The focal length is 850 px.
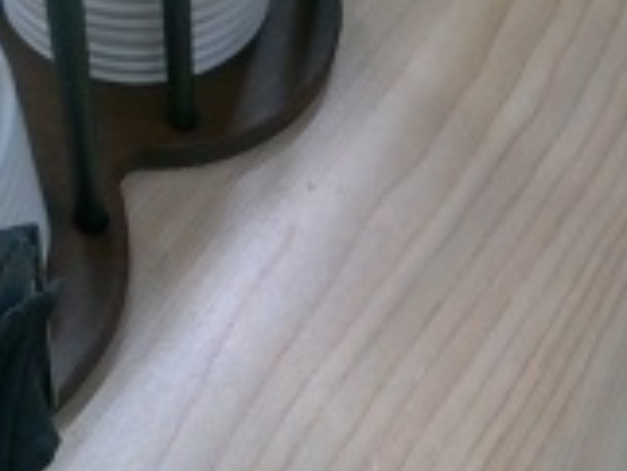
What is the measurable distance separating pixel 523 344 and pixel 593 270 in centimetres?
3.2

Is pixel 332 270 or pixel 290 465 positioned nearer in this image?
pixel 290 465

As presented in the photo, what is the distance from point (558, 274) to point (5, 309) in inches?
6.81

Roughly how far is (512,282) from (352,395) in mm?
55

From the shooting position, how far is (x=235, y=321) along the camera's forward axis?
0.209 m

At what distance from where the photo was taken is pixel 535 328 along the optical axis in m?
0.219

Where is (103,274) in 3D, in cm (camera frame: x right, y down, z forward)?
(-5.0, 0.9, 19.9)

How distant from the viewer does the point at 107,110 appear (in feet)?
0.724

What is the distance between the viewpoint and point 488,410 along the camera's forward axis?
20.6cm

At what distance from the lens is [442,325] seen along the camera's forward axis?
8.50 inches

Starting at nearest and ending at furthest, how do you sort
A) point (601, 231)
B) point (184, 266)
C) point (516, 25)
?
point (184, 266) → point (601, 231) → point (516, 25)

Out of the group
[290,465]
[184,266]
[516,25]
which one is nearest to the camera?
[290,465]

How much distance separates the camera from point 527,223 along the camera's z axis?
235mm

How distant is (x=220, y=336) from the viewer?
0.676 feet

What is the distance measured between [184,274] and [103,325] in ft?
0.091

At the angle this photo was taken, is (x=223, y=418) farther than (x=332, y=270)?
No

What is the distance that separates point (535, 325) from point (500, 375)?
0.018 metres

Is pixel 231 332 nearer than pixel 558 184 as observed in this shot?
Yes

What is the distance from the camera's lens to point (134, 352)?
7.92 inches

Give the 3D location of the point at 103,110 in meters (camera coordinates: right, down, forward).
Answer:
(-0.055, -0.032, 0.221)

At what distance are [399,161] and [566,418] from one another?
83 millimetres

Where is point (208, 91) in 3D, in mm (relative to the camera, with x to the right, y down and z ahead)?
(-28, -39, 229)

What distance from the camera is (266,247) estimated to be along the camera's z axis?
0.220 m
